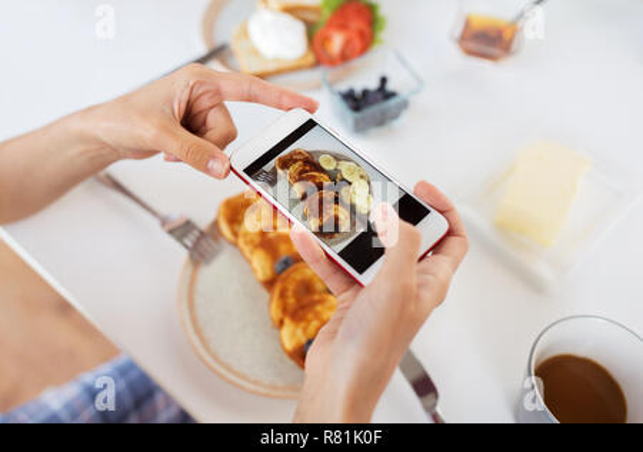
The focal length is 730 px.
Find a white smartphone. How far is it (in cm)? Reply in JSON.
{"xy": [330, 190], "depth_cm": 54.2}
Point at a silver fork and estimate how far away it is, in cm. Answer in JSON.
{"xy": [172, 225], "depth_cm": 66.7}
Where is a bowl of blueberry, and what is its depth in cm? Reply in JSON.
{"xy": [372, 89], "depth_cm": 74.9}
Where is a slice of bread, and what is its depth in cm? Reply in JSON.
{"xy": [260, 62], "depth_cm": 77.5}
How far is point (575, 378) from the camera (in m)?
0.565
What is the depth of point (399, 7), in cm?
82.8
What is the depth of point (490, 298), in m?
0.648
